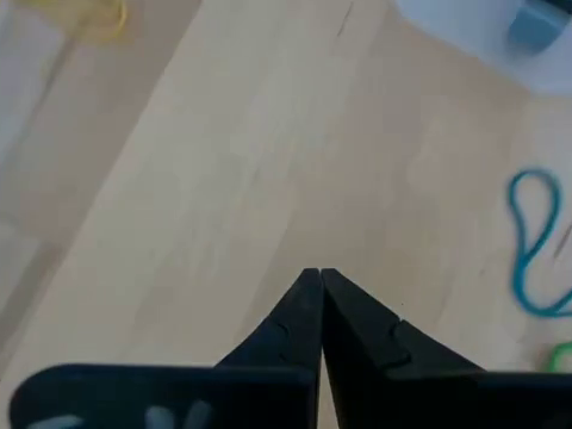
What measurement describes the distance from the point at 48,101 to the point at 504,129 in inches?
9.74

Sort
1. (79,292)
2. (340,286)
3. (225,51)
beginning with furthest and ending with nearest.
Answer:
(225,51)
(79,292)
(340,286)

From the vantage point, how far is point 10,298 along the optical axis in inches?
7.12

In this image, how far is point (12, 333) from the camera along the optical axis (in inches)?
7.06

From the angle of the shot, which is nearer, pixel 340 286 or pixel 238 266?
pixel 340 286

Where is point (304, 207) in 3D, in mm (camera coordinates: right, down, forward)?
(9, -3, 204)

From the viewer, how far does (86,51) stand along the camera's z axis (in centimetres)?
19.7

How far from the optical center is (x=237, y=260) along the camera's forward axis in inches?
7.75

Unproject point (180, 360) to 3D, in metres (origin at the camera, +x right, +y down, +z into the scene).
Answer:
(-0.052, 0.072, 0.188)

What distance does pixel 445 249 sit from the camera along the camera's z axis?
21.1 centimetres

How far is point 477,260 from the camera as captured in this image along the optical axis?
0.698ft

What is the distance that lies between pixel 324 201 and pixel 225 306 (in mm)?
75

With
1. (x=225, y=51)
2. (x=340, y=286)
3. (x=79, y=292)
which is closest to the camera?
(x=340, y=286)

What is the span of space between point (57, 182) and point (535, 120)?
0.263 m

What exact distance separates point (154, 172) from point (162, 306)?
68mm

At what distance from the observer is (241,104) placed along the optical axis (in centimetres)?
20.5

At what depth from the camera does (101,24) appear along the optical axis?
199 mm

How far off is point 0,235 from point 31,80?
80mm

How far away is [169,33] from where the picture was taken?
203mm

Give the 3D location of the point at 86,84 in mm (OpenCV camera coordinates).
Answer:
(-103, -68, 195)

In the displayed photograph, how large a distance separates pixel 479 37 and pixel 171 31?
0.173 meters

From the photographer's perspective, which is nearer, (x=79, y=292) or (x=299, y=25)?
(x=79, y=292)

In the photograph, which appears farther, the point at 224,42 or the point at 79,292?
the point at 224,42
